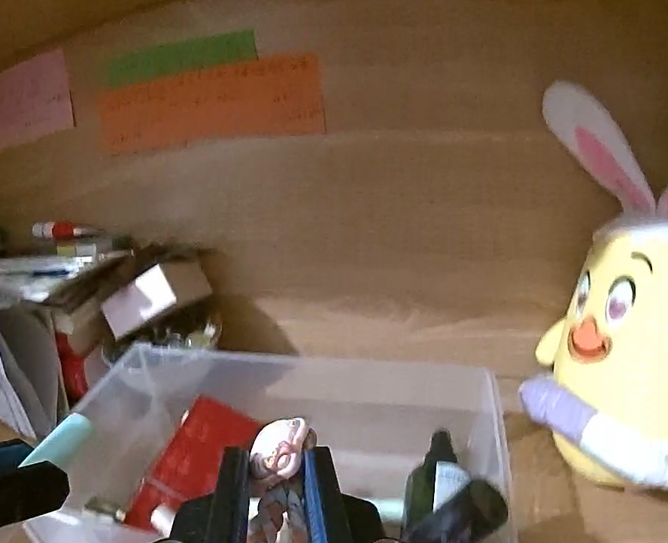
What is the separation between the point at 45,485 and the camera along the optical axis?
0.127 meters

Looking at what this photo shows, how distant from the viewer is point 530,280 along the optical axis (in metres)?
0.368

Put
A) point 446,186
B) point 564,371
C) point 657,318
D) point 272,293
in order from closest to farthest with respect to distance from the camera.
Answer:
point 657,318 → point 564,371 → point 446,186 → point 272,293

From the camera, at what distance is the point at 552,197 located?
1.115 ft

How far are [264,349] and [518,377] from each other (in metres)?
0.243

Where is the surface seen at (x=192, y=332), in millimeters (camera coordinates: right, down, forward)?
(-119, 50, 377)

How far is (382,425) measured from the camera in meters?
0.314

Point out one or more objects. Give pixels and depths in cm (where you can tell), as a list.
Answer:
- dark bottle (435, 481): 23.8 cm
- braided pink cord (273, 523)

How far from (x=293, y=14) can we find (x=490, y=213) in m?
0.217

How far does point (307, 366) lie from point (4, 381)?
0.826ft

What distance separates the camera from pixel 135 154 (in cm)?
39.2

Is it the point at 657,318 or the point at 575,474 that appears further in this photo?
the point at 575,474

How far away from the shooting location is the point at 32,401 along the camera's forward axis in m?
0.322

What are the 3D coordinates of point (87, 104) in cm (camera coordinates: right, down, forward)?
(-22.5, -16.8, 37.9)

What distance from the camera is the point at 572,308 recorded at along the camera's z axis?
0.998 feet

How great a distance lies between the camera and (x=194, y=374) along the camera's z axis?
1.061 feet

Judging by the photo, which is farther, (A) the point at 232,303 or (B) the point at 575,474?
(A) the point at 232,303

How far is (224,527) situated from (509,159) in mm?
334
